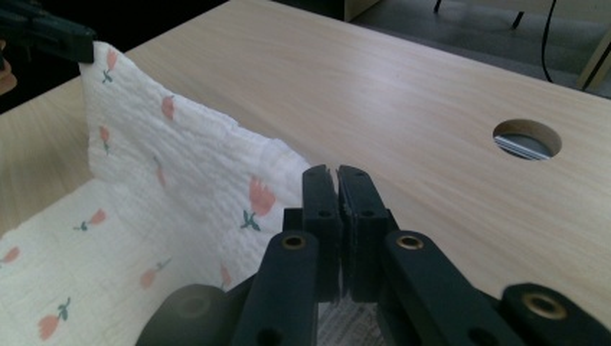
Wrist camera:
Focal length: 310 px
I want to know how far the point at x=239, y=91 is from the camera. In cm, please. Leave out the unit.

38.0

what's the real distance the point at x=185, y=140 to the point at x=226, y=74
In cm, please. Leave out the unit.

24.5

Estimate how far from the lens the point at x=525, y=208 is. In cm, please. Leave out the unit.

22.0

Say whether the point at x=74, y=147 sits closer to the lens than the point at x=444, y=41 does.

yes

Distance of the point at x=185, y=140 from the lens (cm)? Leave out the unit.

19.6

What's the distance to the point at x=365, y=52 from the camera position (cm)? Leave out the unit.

39.0

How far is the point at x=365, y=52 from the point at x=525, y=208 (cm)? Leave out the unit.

25.7

